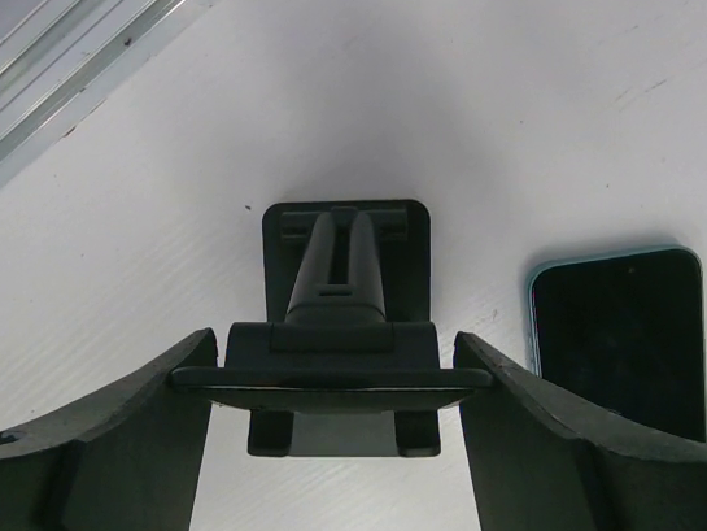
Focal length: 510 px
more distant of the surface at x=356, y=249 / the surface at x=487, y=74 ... surface at x=487, y=74
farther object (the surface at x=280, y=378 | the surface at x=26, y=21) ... surface at x=26, y=21
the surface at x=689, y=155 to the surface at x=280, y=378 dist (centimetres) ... 20
